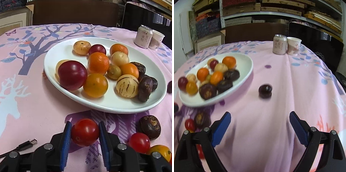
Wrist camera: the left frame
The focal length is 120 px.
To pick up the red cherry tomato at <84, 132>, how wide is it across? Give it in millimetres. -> About 27 millimetres.
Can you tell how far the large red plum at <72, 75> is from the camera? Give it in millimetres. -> About 145 millimetres.
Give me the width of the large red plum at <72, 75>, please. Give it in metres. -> About 0.039 metres.
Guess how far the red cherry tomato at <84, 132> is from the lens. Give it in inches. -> About 4.1 inches.
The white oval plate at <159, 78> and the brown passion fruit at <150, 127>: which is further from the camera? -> The white oval plate.
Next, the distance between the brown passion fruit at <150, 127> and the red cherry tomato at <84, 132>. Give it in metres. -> About 0.102 metres.
